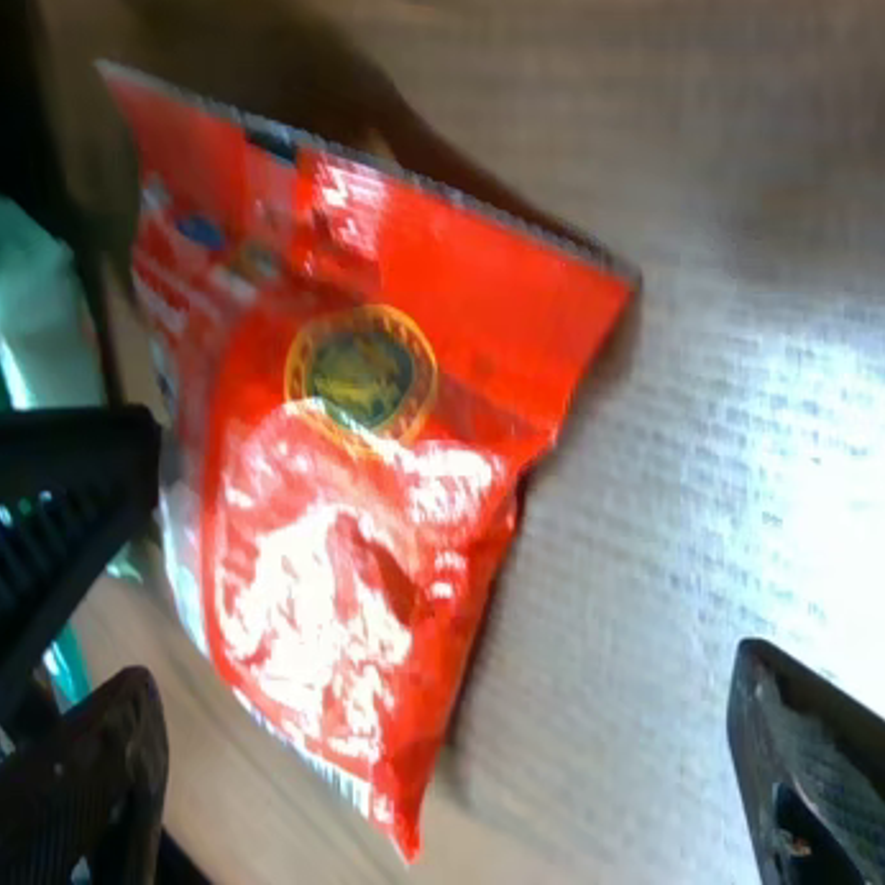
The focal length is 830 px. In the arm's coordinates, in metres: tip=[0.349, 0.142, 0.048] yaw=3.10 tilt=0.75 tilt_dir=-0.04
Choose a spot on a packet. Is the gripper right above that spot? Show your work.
Packet: at (379, 326)
Where the gripper would land: (684, 522)
Error right in the picture ≈ -0.057 m
Error up in the picture ≈ 0.024 m
Picture right, in the arm's axes = (cos(yaw), sin(yaw)) = (cos(3.10), sin(3.10)) = (-0.999, 0.042)
Picture up, in the arm's axes = (-sin(yaw), cos(yaw)) = (-0.042, -0.999)
Move = error right × picture right + error up × picture up = -0.057 × (-0.999, 0.042) + 0.024 × (-0.042, -0.999) = (0.056, -0.026) m
Goal = tip + move = (0.349, 0.142) + (0.056, -0.026) = (0.405, 0.116) m
Distance to move = √(0.056² + (-0.026)²) = 0.062 m
Lined up (within 0.02 m)? 0.062 ≥ 0.02, so no
